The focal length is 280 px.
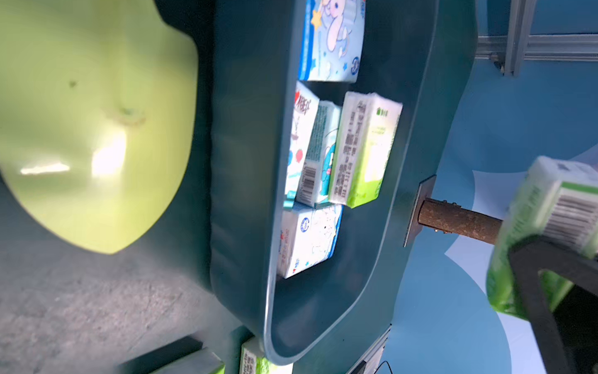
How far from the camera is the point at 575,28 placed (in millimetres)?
620

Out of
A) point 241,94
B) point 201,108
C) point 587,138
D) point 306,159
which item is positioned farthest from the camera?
point 587,138

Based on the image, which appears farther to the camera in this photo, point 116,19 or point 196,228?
point 196,228

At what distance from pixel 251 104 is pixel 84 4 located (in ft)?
0.200

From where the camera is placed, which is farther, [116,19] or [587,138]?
[587,138]

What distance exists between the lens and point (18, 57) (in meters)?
0.094

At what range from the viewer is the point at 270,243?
128 mm

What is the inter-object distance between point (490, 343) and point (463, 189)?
0.384m

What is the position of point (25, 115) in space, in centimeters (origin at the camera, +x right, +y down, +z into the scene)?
(-9.0, -2.1, 9.8)

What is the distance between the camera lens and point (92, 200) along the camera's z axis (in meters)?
0.120

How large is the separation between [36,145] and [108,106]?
0.026 metres

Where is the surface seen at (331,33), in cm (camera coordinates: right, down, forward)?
(2.0, -8.4, 18.0)

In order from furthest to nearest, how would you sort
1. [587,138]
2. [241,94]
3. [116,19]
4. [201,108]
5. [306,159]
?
[587,138]
[306,159]
[201,108]
[241,94]
[116,19]

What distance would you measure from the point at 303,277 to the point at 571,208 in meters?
0.190

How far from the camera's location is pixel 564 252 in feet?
0.395

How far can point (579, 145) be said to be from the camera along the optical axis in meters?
0.624

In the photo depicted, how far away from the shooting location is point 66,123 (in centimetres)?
10.6

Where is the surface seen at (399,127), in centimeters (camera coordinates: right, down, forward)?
(8.5, -4.5, 23.9)

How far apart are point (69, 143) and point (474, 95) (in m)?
0.865

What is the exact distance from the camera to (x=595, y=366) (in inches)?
4.48

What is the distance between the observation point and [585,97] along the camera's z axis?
0.631 metres

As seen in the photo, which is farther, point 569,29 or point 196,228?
point 569,29

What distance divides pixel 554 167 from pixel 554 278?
5.1 centimetres
